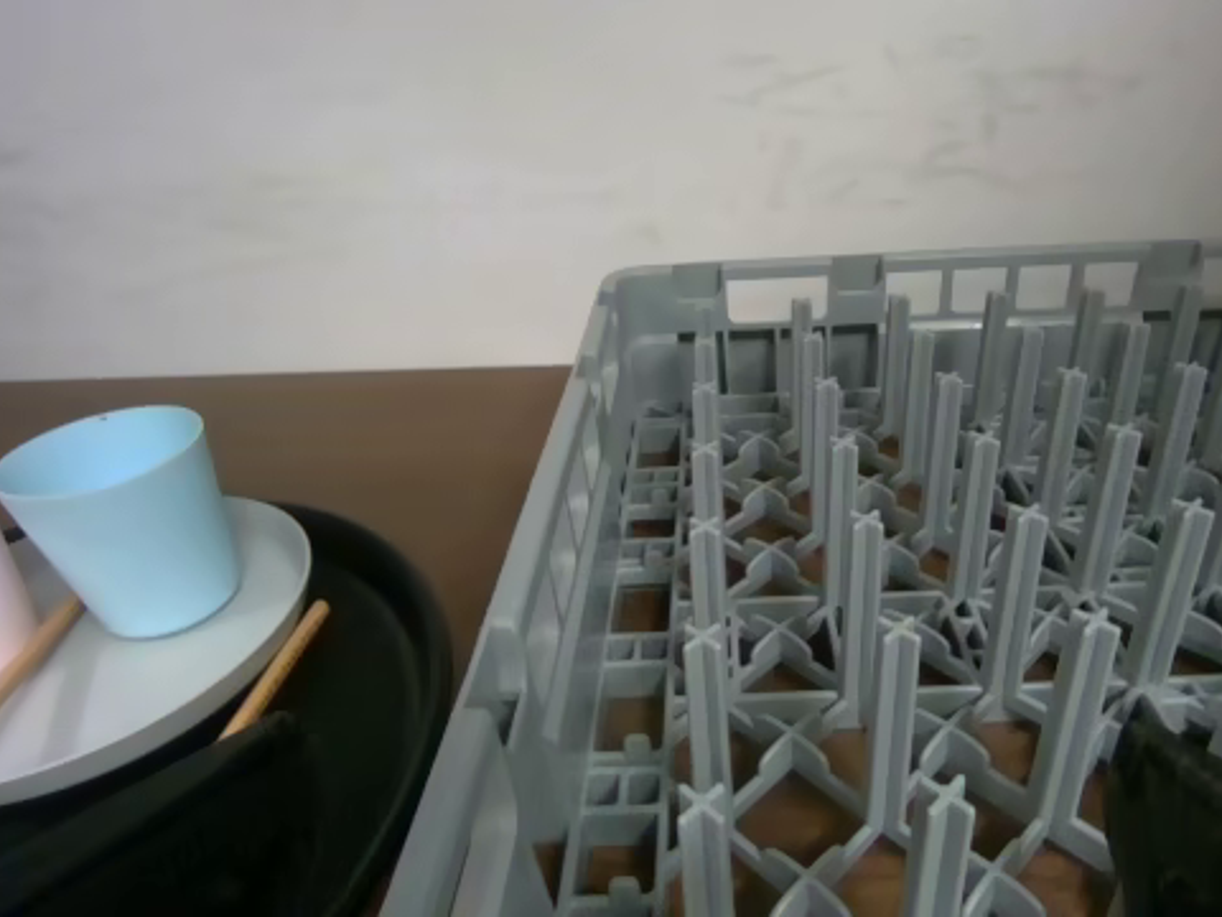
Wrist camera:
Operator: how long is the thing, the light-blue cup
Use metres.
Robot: It's 0.097 m long.
